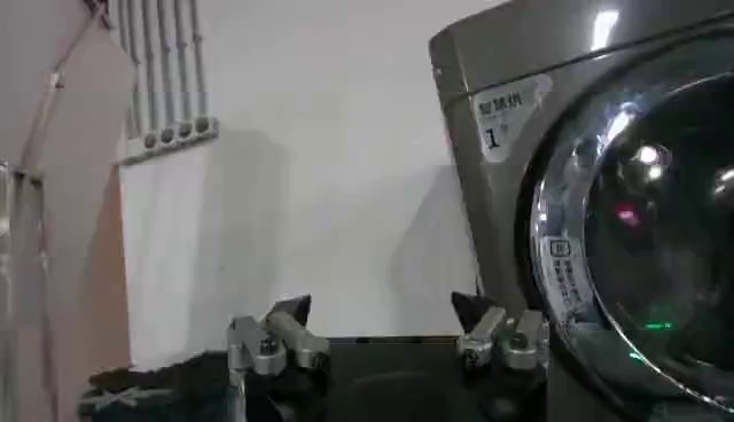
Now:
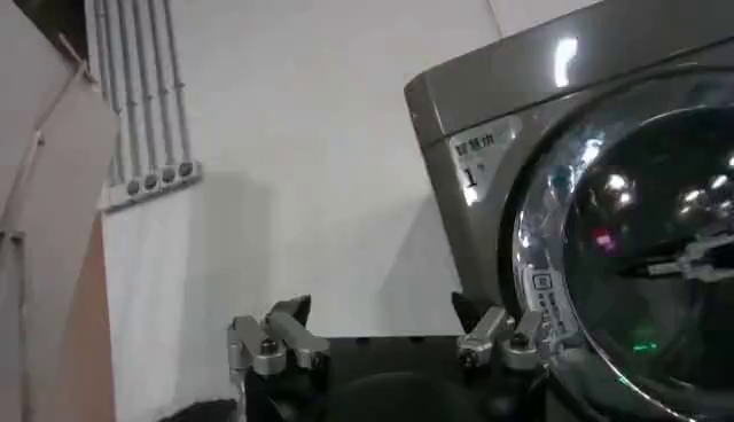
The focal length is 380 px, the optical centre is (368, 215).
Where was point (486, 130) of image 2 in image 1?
[514, 89]
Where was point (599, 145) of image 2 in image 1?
[634, 109]
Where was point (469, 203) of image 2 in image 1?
[489, 165]
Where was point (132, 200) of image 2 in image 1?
[149, 153]
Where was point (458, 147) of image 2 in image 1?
[481, 106]
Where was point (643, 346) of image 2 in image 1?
[658, 325]
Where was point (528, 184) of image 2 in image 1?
[551, 152]
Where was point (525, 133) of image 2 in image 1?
[555, 95]
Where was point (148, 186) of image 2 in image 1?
[165, 140]
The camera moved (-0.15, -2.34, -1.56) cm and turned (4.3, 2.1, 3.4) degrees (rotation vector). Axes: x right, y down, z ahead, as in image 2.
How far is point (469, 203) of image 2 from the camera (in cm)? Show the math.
Same point in image 1: (489, 165)
Lens distortion: small
Without the rotation = (489, 165) rotated by (-4.3, -2.1, -3.4) degrees = (471, 188)
Shift in y = 188 − 203 = -15 px
Pixels from centre = 188 − 215 = -27 px
Depth = (focal length × move down − pixels from centre × move ahead) / shift = (380 × (-2.34) − (-27) × (-1.56)) / (-15) = (-889.2 − 42.12) / (-15) = -931.32 / (-15) = 62.1 cm
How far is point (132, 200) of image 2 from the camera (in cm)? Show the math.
Same point in image 1: (149, 153)
Lens distortion: small
Without the rotation = (149, 153) rotated by (-4.3, -2.1, -3.4) degrees = (129, 195)
Shift in y = 195 − 200 = -5 px, too small to triangulate
Estimated depth ≈ 169.9 cm
